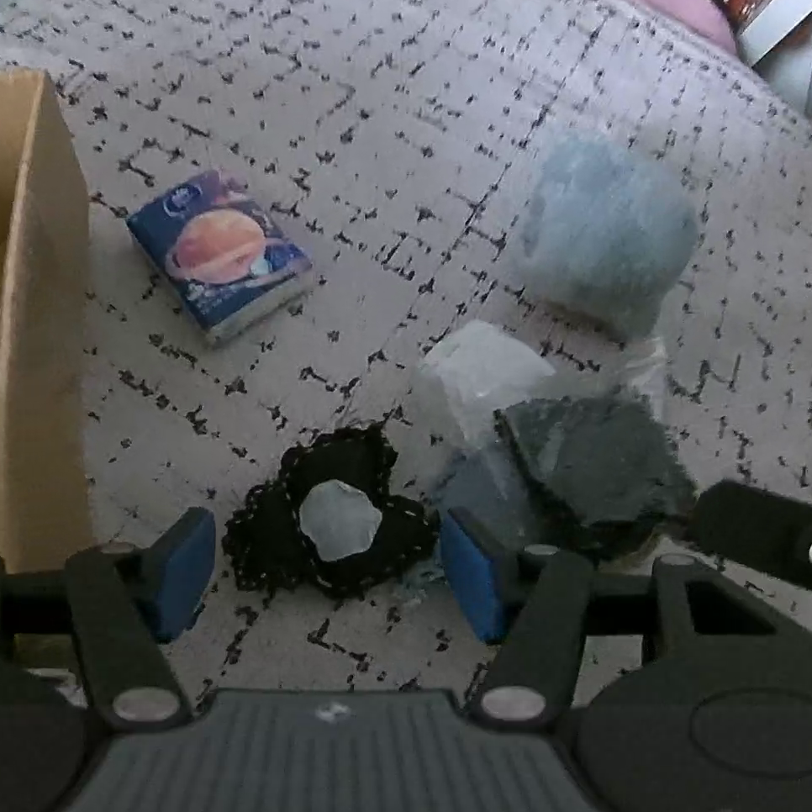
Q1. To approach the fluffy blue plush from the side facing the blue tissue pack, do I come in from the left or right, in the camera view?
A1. left

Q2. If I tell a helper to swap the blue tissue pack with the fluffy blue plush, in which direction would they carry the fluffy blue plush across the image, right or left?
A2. left

